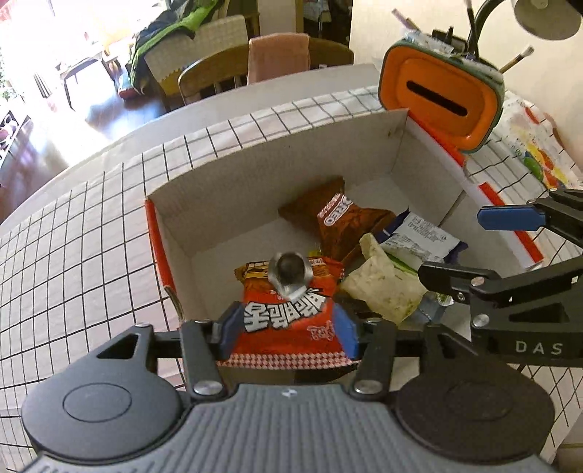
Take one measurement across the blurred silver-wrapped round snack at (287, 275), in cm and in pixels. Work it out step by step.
Physical size ≈ 3.3 cm
Edges: (277, 291), (301, 254)
Size in the image = √((301 - 277)² + (291 - 254)²) = 44 px
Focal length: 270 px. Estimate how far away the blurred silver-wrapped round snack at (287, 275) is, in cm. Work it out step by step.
Distance = focal length × physical size / size in the image = 270 × 3.3 / 44 = 20.2 cm
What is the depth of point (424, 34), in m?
0.292
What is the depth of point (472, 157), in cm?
35.9
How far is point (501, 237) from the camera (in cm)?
19.2
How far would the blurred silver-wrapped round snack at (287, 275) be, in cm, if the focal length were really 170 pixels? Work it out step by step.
Distance = focal length × physical size / size in the image = 170 × 3.3 / 44 = 12.8 cm
